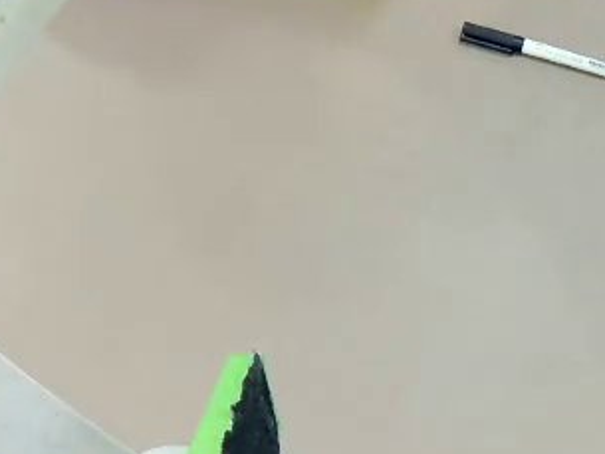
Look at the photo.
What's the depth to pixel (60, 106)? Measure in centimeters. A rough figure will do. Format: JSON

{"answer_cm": 57}

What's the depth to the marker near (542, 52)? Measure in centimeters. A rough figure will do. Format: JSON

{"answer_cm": 52}

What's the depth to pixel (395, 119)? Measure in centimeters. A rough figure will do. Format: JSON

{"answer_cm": 53}

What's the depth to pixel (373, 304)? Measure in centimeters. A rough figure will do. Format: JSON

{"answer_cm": 48}

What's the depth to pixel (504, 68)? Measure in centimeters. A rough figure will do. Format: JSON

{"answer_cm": 53}

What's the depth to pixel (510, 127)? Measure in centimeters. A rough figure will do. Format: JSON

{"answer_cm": 51}

